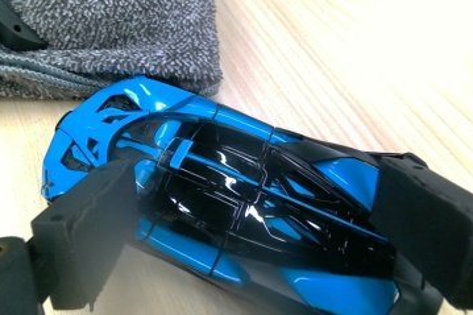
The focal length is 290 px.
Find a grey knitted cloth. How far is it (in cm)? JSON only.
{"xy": [116, 38], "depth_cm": 13.3}
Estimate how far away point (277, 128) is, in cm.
10.3
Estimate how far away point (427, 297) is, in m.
0.075
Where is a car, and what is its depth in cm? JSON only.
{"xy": [254, 193], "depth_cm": 8.5}
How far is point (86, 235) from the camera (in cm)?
6.2
